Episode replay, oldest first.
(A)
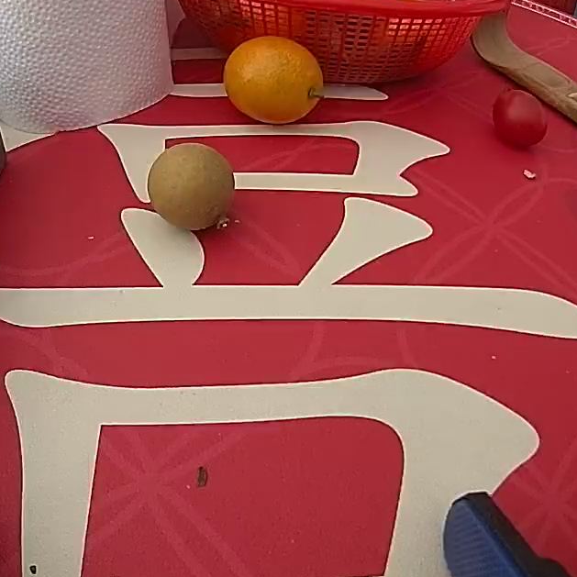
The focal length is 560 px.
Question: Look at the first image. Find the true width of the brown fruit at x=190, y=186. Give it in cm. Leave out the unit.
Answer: 2.5

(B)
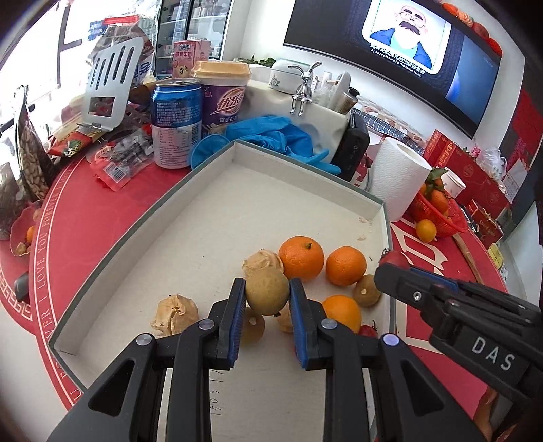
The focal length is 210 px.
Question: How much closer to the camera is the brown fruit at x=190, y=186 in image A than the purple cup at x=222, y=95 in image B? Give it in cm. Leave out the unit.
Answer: 6.3

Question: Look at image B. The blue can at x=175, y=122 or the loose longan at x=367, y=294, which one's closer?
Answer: loose longan

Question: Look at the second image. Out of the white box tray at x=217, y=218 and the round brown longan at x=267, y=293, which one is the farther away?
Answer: white box tray

